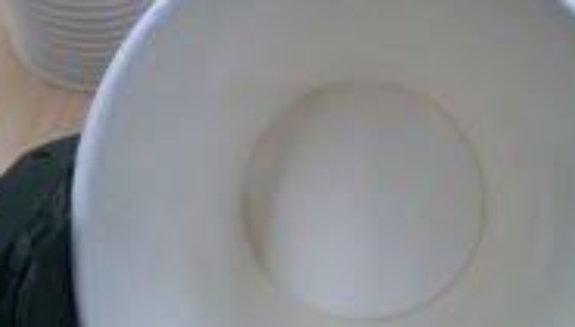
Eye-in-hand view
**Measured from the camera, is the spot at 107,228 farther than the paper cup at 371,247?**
no

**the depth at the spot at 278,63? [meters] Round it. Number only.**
0.11

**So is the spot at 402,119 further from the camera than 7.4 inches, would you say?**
no

